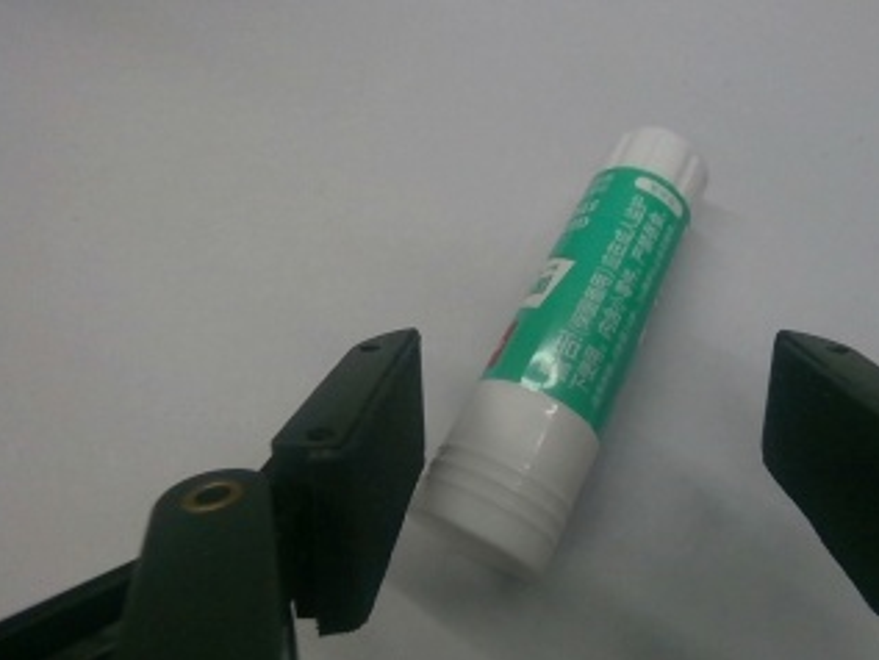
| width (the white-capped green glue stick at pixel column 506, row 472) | 2.2 centimetres |
